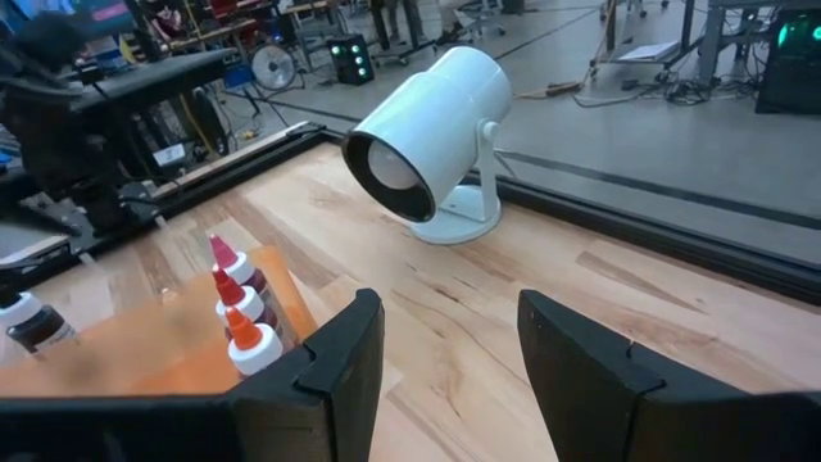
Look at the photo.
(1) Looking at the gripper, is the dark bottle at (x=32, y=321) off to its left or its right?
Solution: left
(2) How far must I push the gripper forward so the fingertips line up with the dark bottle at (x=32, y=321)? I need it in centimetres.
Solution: 20.4cm
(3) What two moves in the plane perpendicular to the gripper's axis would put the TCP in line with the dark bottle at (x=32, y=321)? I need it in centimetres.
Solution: left by 33.3cm / down by 13.7cm
